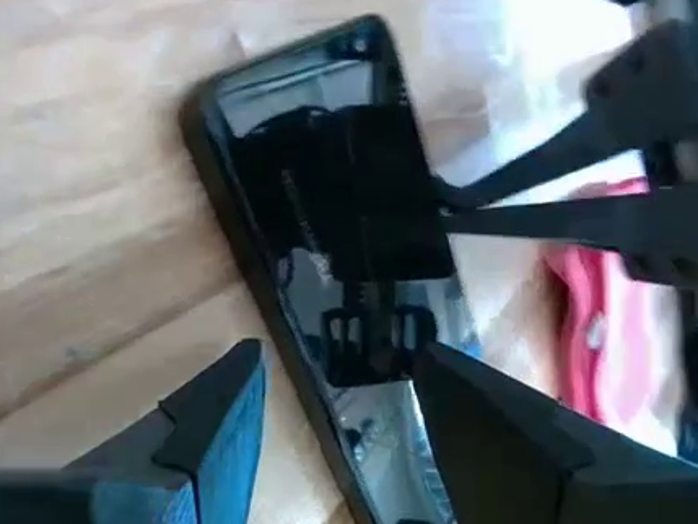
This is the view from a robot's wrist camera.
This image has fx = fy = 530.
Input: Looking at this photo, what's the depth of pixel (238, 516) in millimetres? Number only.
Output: 75
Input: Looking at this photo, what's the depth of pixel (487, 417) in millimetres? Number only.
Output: 76
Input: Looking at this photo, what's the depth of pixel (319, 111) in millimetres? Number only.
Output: 135
